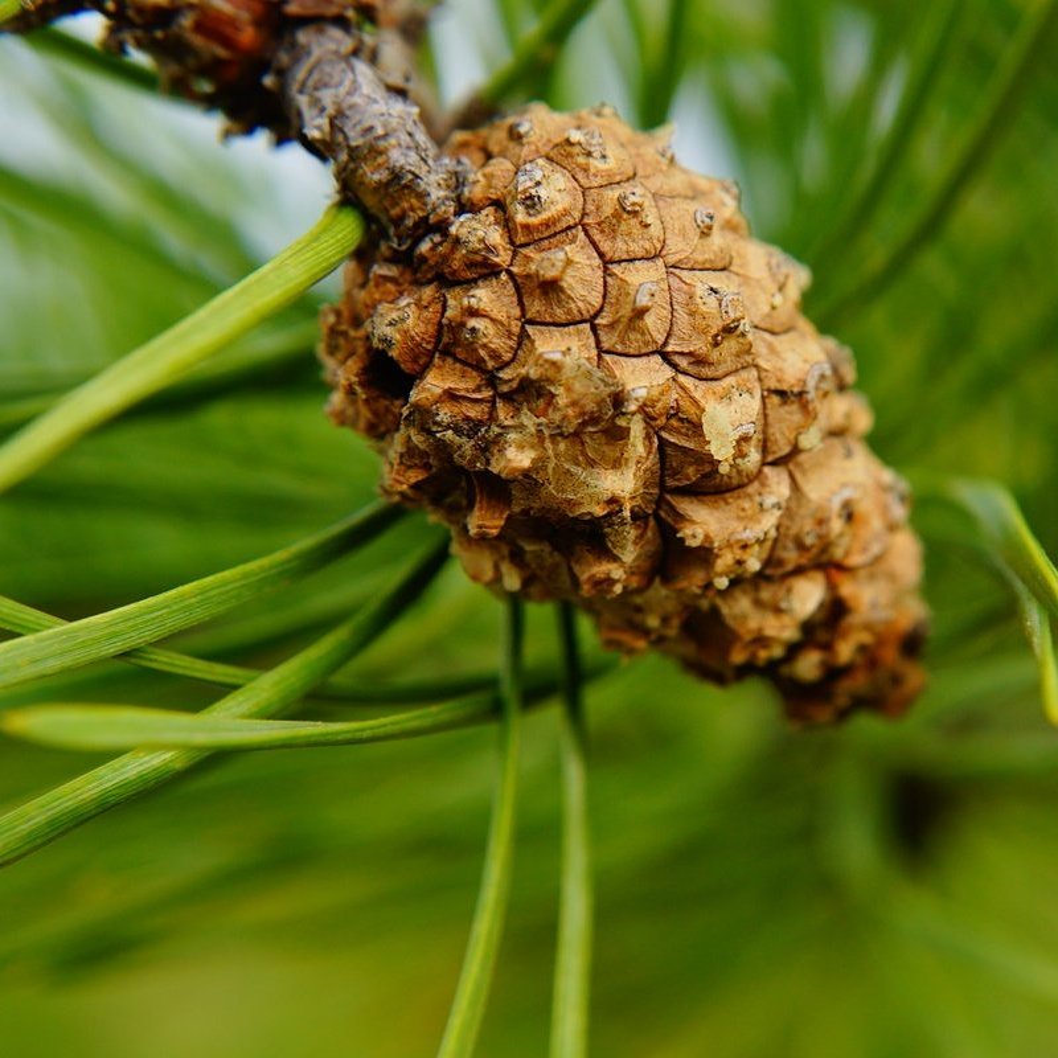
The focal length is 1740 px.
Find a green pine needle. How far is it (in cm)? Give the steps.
Pixel: (93, 58)
Opposite edges: (29, 35), (158, 85)
Apparent size = √((158 − 29)² + (85 − 35)²) = 138 px
True size ≈ 1.1 cm
Depth = focal length × true size ÷ apparent size = 1740 × 1.1 ÷ 138 = 13.9 cm
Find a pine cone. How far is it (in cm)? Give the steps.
Pixel: (635, 413)
Opposite edges: (445, 228), (910, 693)
Apparent size = √((910 − 445)² + (693 − 228)²) = 658 px
True size ≈ 4.3 cm
Depth = focal length × true size ÷ apparent size = 1740 × 4.3 ÷ 658 = 11.4 cm
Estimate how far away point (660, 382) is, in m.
0.11
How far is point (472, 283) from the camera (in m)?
0.11
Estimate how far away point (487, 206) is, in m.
0.11
